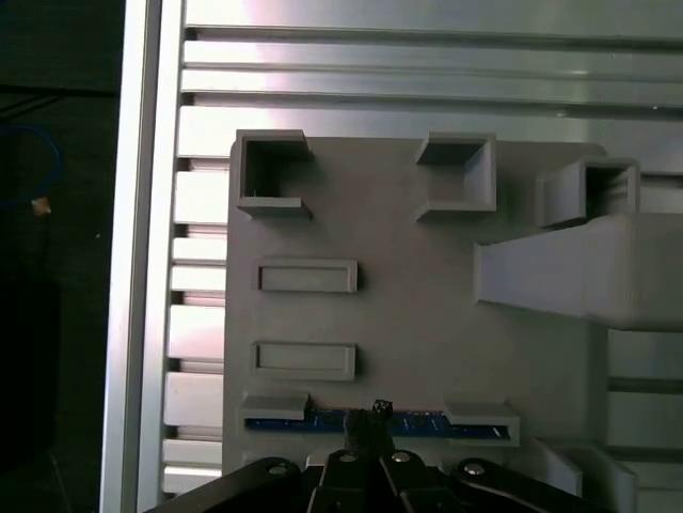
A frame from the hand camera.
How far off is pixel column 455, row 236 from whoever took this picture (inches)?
approximately 9.4 in
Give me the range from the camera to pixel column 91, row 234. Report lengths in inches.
approximately 43.9 in
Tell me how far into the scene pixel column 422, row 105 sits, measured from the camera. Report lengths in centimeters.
approximately 25.0 cm
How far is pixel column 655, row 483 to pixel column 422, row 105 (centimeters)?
approximately 25.8 cm
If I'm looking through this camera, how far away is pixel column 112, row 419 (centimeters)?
approximately 24.9 cm
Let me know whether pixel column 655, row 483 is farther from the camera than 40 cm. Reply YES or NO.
NO
